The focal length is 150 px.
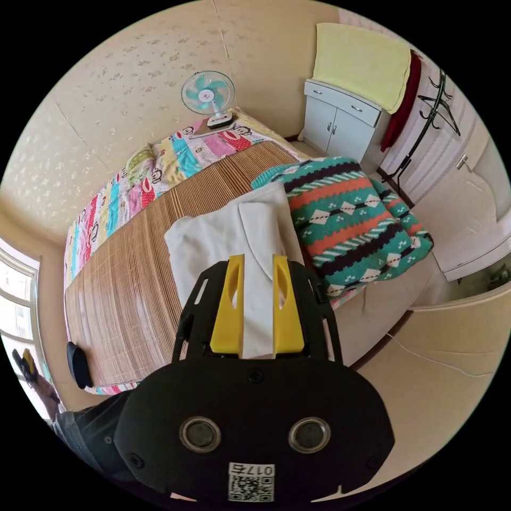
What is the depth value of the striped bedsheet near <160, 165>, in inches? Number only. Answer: 27.5
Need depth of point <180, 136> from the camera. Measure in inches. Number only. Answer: 30.8
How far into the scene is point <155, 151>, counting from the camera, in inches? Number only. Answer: 30.4
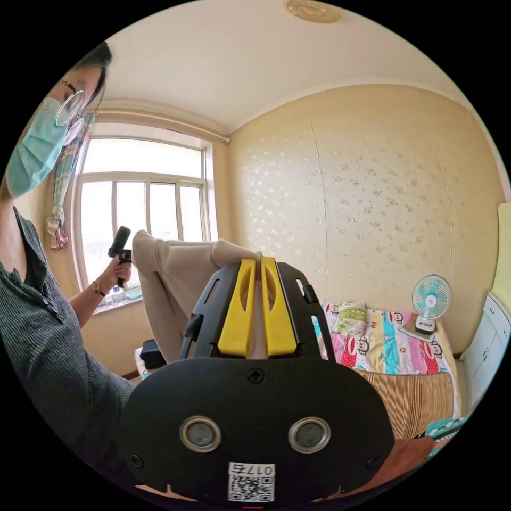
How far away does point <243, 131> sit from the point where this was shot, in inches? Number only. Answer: 64.5
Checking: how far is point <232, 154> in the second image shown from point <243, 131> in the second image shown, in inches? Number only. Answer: 15.2
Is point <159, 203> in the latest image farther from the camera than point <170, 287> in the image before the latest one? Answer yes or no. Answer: Yes.
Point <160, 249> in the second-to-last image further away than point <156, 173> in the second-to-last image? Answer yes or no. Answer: No.
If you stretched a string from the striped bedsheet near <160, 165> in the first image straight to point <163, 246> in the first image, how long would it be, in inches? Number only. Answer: 24.9
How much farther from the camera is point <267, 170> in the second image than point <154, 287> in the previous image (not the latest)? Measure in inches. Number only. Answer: 42.3
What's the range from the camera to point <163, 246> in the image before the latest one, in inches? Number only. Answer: 19.6
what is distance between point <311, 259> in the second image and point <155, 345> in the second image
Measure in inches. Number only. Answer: 58.8
